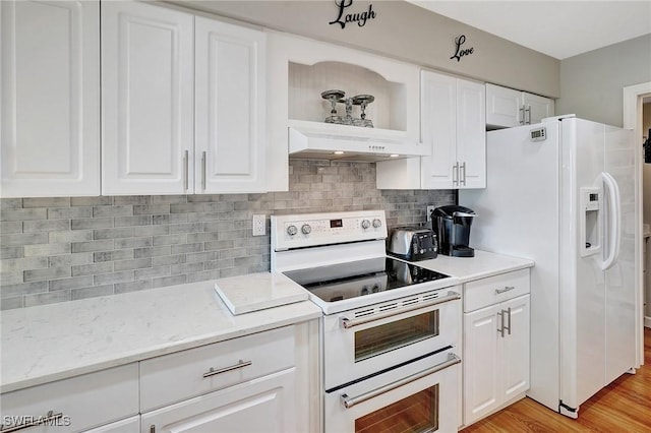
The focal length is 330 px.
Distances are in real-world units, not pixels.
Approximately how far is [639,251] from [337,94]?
2468 millimetres

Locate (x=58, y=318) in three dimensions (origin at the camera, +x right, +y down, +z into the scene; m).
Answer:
(-1.02, 0.39, 1.28)

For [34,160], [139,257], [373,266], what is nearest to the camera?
[34,160]

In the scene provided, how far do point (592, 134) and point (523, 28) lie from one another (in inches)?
33.5

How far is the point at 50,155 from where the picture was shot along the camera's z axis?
3.80ft

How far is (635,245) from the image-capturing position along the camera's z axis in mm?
2391

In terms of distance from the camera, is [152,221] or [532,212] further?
[532,212]

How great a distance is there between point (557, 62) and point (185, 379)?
135 inches

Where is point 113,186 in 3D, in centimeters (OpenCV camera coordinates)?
(-80, -11, 126)

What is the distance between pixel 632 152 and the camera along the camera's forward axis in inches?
91.7

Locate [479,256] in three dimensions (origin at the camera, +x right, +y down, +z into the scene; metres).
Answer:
(1.04, 0.27, 2.25)

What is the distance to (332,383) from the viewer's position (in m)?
1.38

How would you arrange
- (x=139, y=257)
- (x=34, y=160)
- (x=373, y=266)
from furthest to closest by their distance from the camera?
(x=373, y=266) > (x=139, y=257) > (x=34, y=160)

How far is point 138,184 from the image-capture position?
1.31 metres

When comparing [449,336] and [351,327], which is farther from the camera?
[449,336]

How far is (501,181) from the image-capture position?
2.28m

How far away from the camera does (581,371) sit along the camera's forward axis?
1.99m

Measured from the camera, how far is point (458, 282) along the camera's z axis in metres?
1.74

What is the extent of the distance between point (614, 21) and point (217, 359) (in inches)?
120

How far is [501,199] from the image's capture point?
229 cm

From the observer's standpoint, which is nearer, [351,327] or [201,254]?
[351,327]

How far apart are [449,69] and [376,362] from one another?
1.79 metres

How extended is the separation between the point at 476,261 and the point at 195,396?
1.73 m
